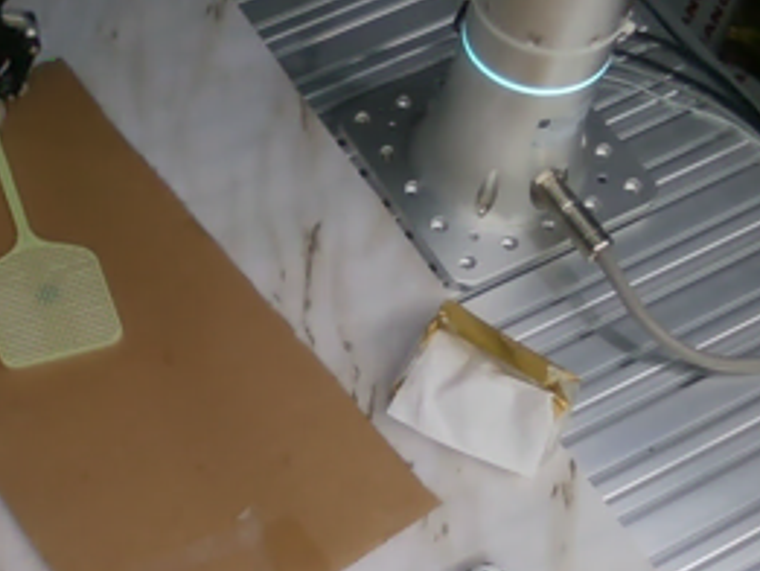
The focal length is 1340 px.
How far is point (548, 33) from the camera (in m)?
1.030
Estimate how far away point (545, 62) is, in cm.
105.8
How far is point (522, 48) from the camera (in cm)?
105.0
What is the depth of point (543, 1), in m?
1.005
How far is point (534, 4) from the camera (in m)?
1.011
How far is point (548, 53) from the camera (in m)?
1.049
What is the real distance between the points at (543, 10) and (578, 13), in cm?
2.6
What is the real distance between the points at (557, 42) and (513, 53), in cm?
3.6
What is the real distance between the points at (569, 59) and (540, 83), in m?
0.032
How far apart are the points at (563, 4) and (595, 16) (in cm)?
3.2
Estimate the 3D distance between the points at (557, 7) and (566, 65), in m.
0.066
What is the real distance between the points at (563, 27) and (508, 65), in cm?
6.0
